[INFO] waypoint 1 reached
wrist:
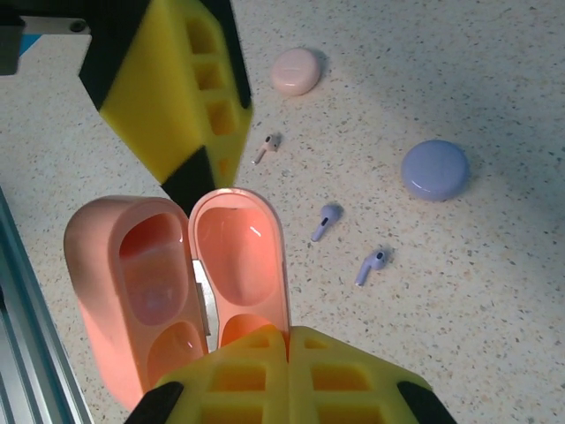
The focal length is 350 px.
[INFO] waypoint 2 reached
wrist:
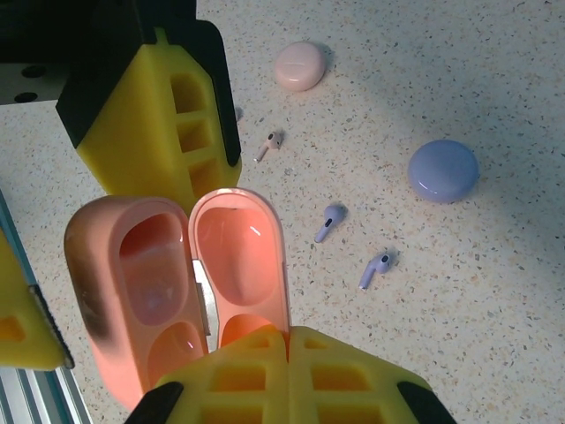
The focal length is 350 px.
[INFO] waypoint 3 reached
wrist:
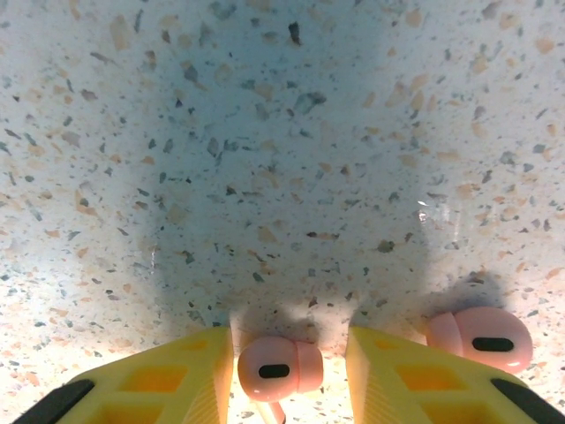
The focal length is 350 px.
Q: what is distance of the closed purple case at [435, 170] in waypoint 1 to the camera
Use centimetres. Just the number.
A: 26.2
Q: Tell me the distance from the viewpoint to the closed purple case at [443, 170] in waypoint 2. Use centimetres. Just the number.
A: 25.4
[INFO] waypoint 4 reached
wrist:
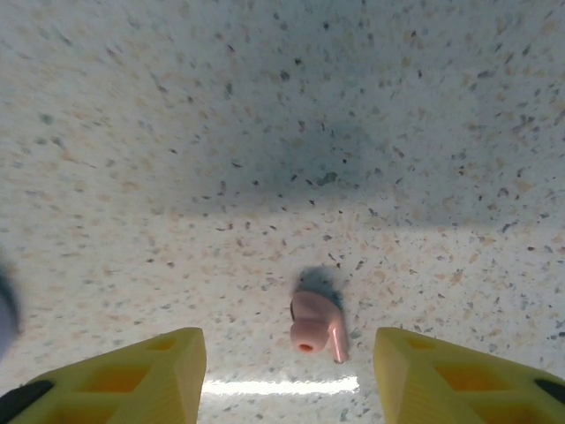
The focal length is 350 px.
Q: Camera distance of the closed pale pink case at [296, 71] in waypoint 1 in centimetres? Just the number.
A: 32.9
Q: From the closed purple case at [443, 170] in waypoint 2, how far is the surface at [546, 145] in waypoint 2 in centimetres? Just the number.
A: 8.0
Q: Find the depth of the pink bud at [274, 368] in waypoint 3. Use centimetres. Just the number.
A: 8.1
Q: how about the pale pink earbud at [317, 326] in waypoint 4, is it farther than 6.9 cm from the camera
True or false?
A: true
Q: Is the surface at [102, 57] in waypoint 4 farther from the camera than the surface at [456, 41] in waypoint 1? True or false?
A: false
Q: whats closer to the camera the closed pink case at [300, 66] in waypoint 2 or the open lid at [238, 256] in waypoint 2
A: open lid
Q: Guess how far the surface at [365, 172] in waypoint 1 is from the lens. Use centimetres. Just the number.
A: 29.9
